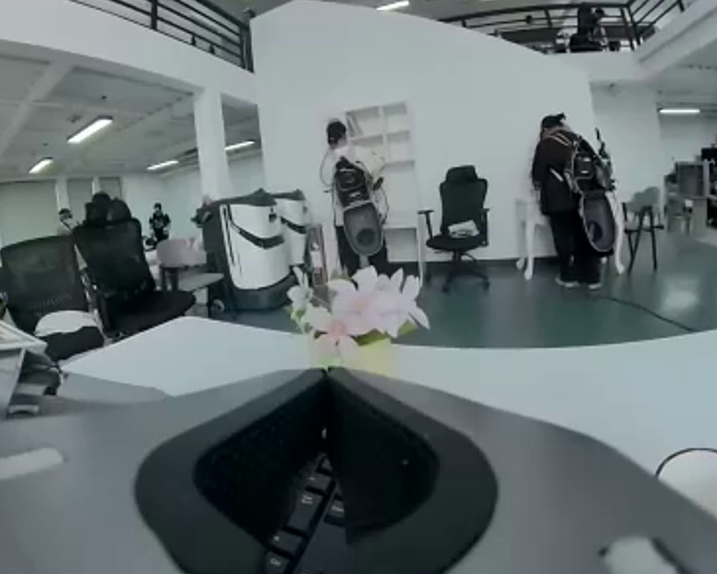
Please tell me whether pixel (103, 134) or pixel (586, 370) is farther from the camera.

pixel (103, 134)

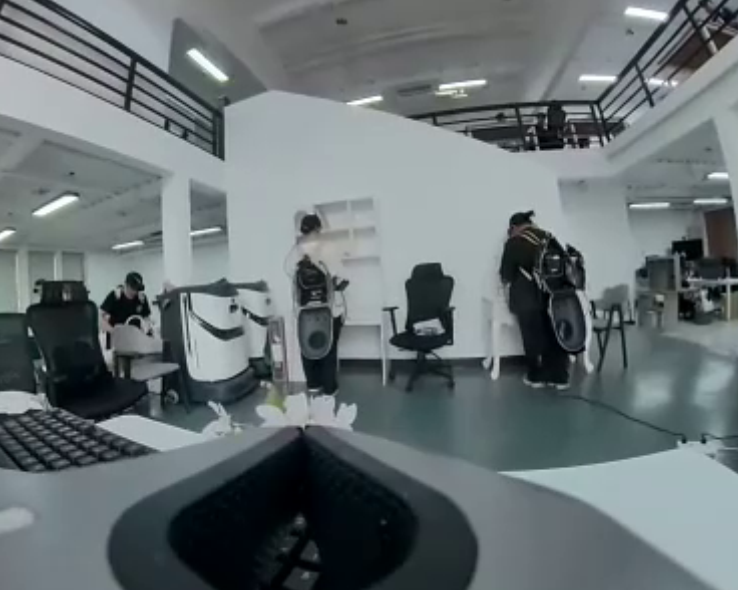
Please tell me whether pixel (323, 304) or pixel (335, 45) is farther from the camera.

pixel (335, 45)

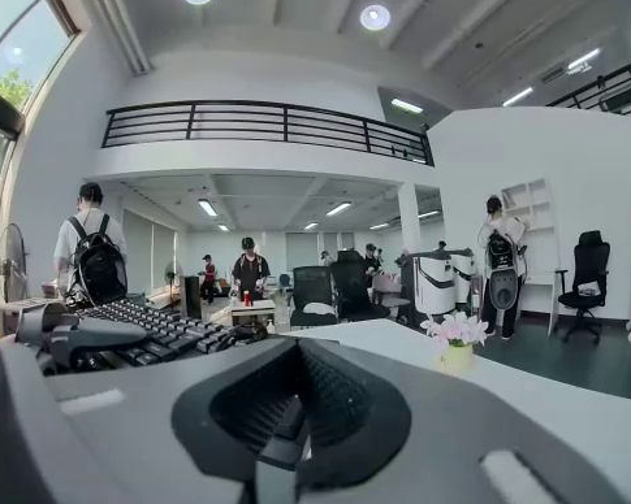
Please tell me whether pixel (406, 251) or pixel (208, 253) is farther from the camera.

pixel (208, 253)

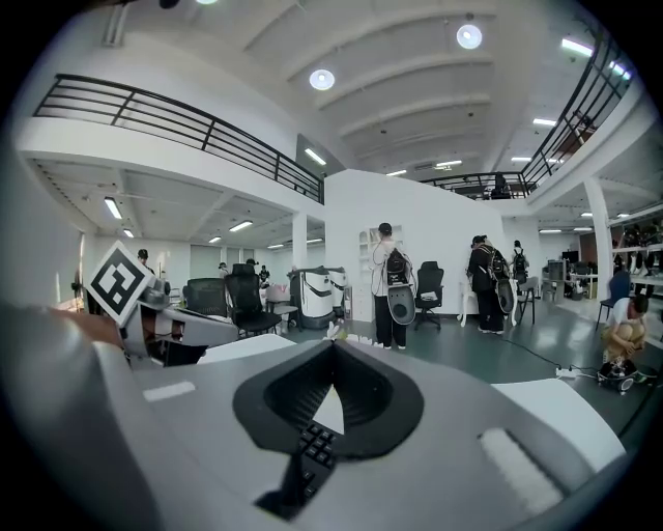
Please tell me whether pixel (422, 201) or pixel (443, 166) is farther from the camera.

pixel (443, 166)

